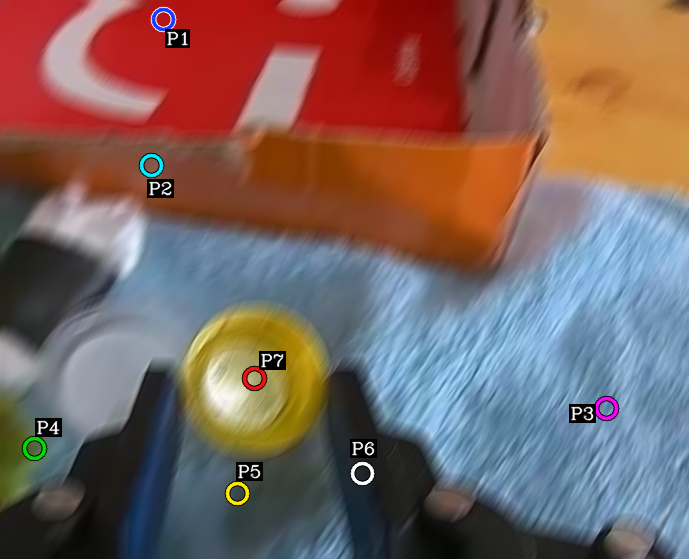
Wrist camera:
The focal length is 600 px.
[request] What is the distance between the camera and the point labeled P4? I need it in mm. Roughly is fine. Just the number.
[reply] 123
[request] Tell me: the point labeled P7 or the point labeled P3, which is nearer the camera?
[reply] point labeled P7
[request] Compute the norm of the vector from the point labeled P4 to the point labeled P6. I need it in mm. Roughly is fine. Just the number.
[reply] 82
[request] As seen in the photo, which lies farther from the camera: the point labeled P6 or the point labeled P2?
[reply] point labeled P2
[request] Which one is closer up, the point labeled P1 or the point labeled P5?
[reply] point labeled P5
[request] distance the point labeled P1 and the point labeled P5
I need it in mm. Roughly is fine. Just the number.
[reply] 227
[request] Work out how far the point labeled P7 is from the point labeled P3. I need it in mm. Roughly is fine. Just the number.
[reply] 104
